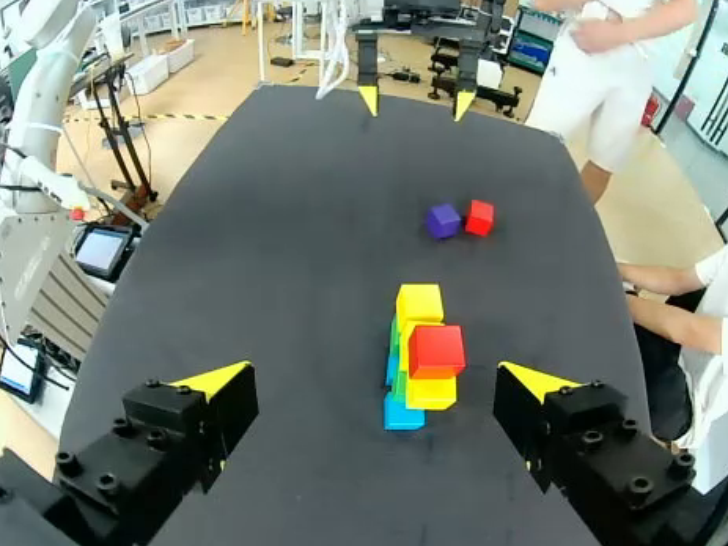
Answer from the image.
depth reading for the point at x=499, y=77 = 6.5 feet.
larger camera distance the point at x=371, y=509 or the point at x=379, y=230 = The point at x=379, y=230.
farther item, the point at x=213, y=49 vs the point at x=290, y=230 = The point at x=213, y=49.
closer to camera (the point at x=647, y=131 vs the point at x=203, y=22) = The point at x=647, y=131.
the point at x=203, y=22 to the point at x=371, y=509 straight line = 15.0 feet.
distance the point at x=290, y=230 to the point at x=213, y=49 = 11.2 feet.
